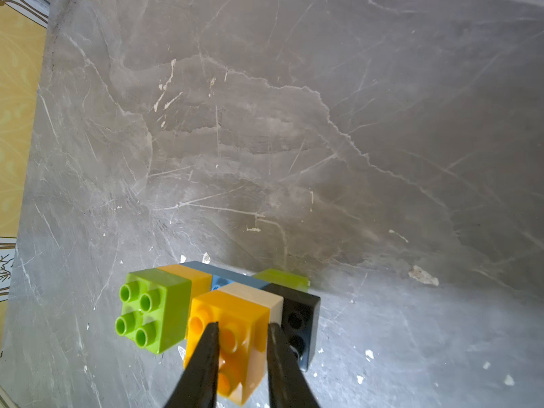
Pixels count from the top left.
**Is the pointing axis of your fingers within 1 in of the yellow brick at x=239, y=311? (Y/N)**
Y

